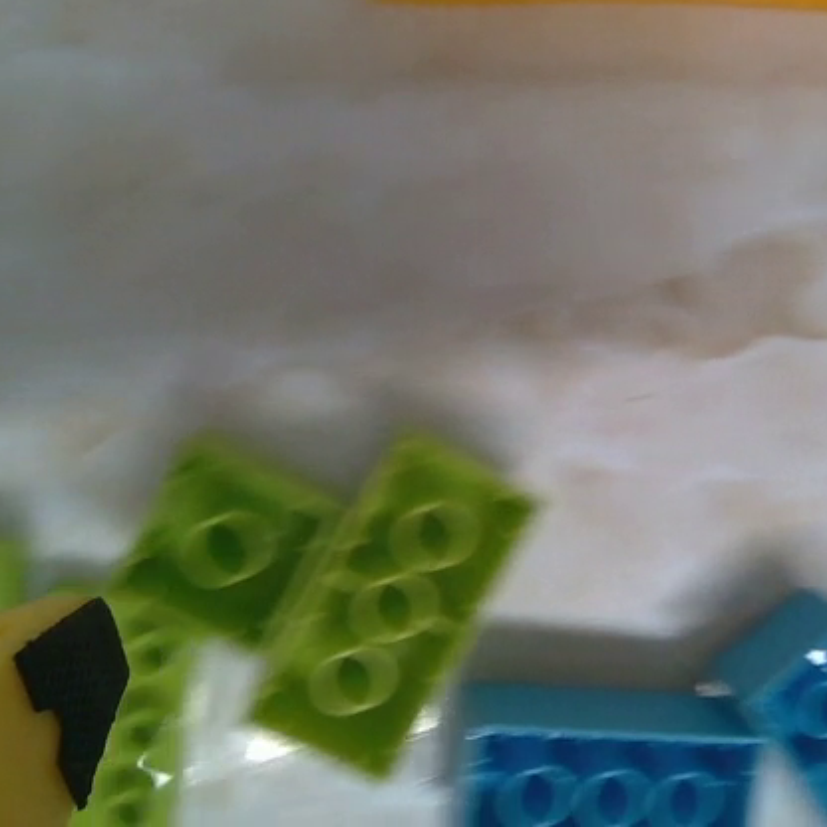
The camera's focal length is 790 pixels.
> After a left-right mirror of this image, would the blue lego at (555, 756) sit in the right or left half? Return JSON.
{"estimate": "left"}
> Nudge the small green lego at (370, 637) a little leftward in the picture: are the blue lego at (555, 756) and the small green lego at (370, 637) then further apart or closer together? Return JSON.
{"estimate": "further apart"}
